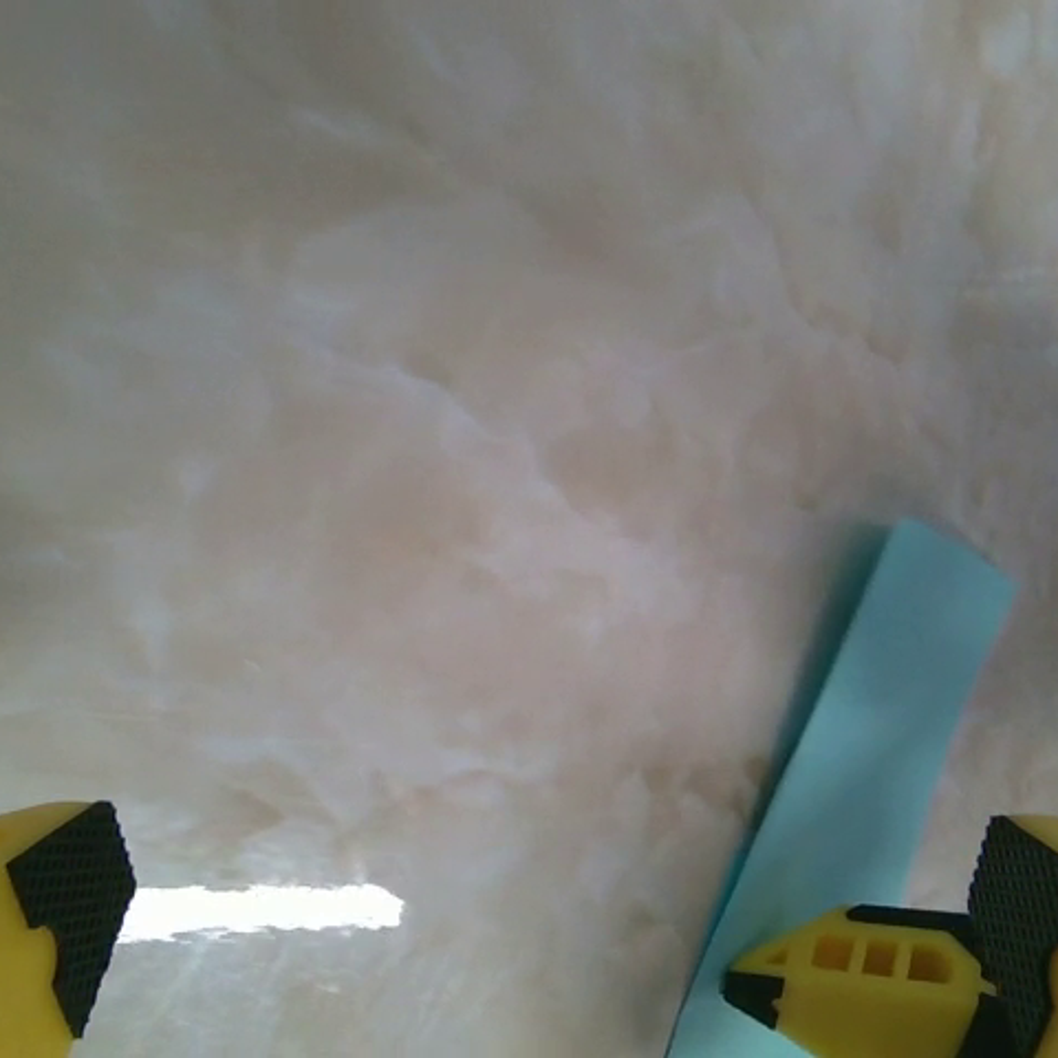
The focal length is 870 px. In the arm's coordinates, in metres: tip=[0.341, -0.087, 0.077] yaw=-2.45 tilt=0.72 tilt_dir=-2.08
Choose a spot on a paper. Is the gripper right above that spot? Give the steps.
Paper: pixel (878, 730)
Where the gripper would land: (305, 680)
Offset right in the picture ≈ 0.175 m
Offset up in the picture ≈ -0.058 m
Picture right, in the arm's axes = (cos(yaw), sin(yaw)) = (cos(-2.45), sin(-2.45)) = (-0.770, -0.638)
Picture up, in the arm's axes = (-sin(yaw), cos(yaw)) = (0.638, -0.770)
Move = offset right × picture right + offset up × picture up = 0.175 × (-0.770, -0.638) + (-0.058) × (0.638, -0.770) = (-0.172, -0.067) m
Target = tip + move = (0.341, -0.087) + (-0.172, -0.067) = (0.169, -0.154) m
Length of the move = √((-0.172)² + (-0.067)²) = 0.185 m
Lined up (within 0.02 m)? 0.185 ≥ 0.02, so no
